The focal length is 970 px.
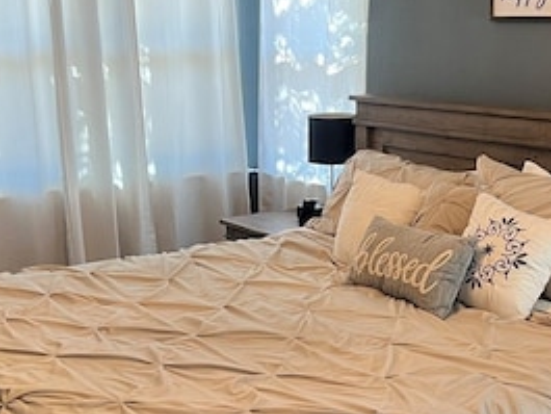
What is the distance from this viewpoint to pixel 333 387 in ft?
7.39

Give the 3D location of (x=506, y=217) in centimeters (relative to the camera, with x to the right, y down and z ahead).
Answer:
(70, 3, 292)

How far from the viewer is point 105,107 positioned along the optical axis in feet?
15.4

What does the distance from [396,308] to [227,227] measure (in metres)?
1.78

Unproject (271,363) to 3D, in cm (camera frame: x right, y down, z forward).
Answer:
(-1, 40, 245)

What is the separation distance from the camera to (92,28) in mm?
4617

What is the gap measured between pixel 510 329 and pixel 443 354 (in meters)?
0.31

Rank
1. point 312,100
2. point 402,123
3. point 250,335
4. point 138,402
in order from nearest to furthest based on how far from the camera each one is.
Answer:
point 138,402 → point 250,335 → point 402,123 → point 312,100

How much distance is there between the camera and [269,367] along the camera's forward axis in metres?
2.42

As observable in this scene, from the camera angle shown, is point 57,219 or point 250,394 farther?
point 57,219

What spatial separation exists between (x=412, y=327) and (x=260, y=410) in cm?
73

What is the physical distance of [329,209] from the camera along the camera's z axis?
12.7 feet

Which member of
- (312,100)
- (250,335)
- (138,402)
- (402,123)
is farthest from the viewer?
(312,100)

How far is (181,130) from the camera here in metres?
4.98

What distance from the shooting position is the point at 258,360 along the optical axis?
2466 millimetres

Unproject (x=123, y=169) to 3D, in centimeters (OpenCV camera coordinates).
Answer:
(-74, -18, 482)

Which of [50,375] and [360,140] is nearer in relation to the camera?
[50,375]

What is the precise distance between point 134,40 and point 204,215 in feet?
3.14

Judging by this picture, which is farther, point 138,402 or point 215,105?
point 215,105

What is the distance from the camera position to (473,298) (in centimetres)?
287

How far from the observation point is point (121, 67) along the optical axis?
474 cm

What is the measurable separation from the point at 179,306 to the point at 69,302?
1.14ft

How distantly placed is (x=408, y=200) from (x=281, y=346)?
3.07ft
